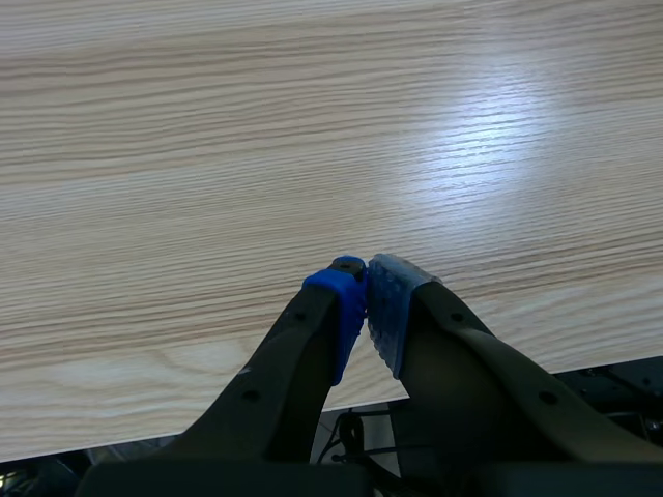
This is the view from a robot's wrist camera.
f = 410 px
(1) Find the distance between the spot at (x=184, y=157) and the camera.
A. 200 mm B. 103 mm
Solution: A
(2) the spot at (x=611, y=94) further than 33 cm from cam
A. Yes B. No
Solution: B
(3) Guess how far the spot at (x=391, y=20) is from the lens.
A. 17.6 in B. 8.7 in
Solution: B
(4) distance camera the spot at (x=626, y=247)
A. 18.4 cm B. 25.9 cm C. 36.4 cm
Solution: A
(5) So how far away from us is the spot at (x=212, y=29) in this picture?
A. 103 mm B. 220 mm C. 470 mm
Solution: B
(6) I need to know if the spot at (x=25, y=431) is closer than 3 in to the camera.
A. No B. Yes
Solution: A
